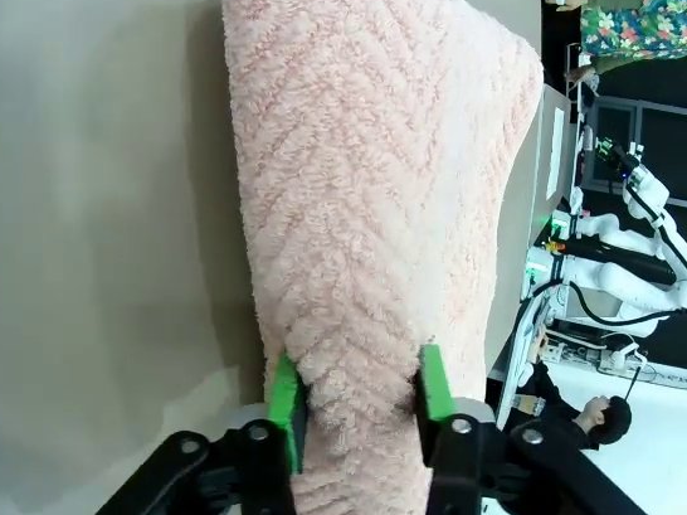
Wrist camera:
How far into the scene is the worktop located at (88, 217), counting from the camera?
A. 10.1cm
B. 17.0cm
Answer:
A
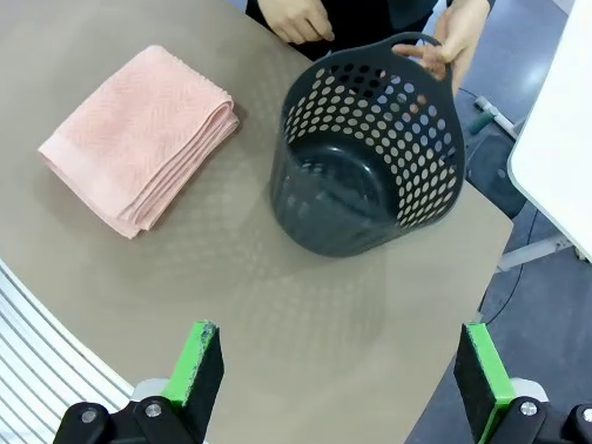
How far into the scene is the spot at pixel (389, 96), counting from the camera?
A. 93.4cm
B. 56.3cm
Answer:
B
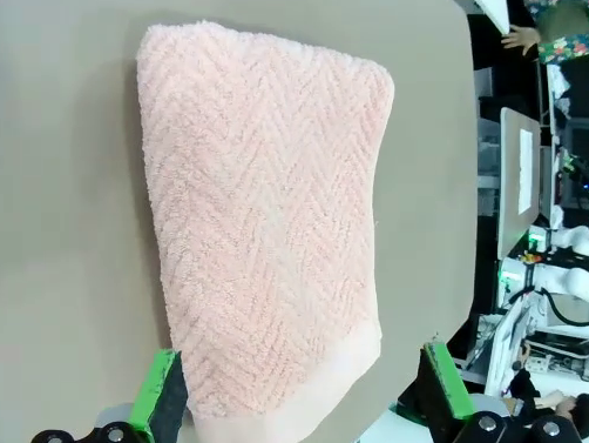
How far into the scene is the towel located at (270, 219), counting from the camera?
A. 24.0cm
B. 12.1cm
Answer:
A
